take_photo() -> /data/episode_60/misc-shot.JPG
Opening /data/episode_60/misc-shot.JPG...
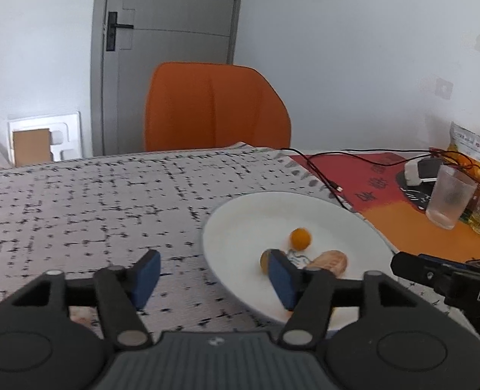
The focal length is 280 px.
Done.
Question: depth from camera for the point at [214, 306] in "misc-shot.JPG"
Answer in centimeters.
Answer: 23.3 cm

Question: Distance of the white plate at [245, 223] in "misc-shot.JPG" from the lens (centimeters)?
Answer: 31.5 cm

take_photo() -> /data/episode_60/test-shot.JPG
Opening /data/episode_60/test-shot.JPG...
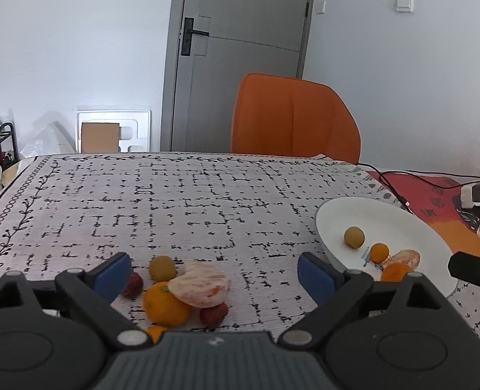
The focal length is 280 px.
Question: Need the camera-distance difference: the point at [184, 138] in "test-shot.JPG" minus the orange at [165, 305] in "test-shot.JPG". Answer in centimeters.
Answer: 152.8 cm

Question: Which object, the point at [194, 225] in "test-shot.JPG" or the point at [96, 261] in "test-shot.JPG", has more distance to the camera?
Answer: the point at [194, 225] in "test-shot.JPG"

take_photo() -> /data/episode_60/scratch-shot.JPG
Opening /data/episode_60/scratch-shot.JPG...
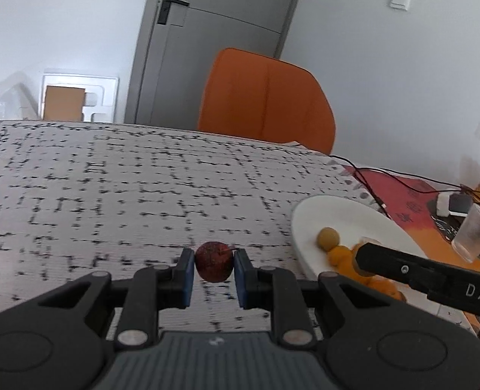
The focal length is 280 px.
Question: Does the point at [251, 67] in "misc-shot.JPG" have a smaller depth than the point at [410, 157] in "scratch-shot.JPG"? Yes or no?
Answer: no

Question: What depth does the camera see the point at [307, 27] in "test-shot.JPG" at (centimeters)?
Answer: 157.3 cm

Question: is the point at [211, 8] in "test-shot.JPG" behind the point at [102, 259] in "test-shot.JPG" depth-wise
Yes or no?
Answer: yes

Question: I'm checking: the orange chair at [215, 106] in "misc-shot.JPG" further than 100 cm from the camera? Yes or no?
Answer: no

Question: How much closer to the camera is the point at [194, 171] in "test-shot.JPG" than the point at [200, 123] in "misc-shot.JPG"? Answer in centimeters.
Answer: 30.2 cm

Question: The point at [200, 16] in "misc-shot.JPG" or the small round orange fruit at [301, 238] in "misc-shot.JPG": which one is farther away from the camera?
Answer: the point at [200, 16] in "misc-shot.JPG"

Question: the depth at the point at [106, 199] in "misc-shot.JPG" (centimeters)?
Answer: 34.2 cm

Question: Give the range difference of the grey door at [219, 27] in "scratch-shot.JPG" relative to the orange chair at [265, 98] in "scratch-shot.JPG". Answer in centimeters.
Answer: 62.4 cm

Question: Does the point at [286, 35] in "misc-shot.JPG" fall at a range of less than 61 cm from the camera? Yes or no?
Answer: no

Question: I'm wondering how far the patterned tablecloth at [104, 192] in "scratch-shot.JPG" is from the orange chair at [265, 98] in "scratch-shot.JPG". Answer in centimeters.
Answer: 63.9 cm

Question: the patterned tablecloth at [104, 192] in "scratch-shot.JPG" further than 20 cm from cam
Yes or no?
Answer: yes

